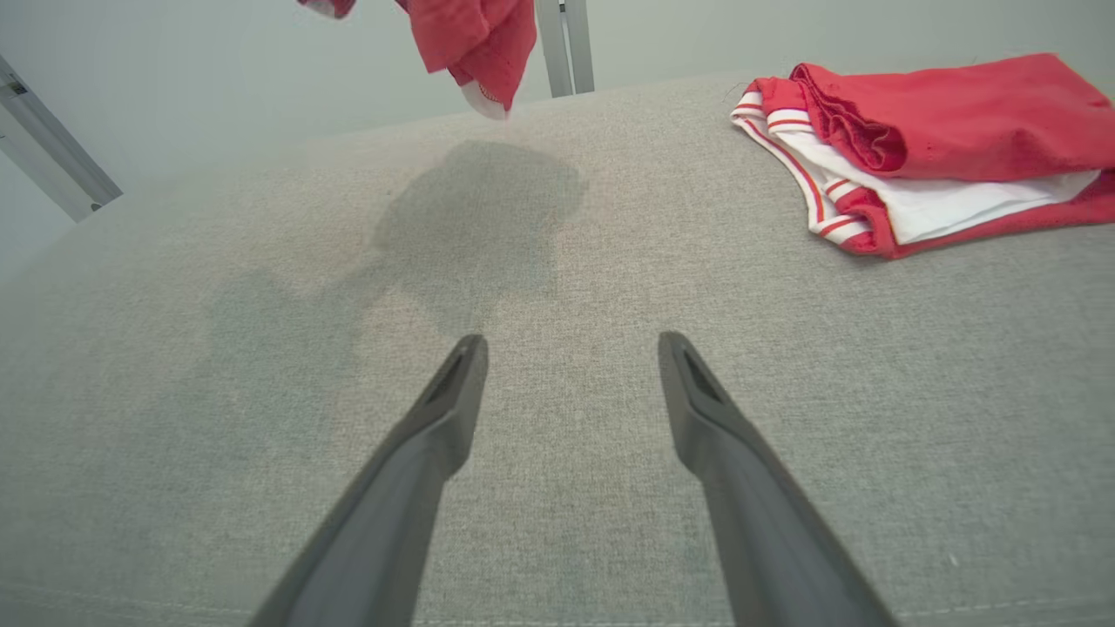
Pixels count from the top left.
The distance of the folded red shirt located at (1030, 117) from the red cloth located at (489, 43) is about 29 centimeters.
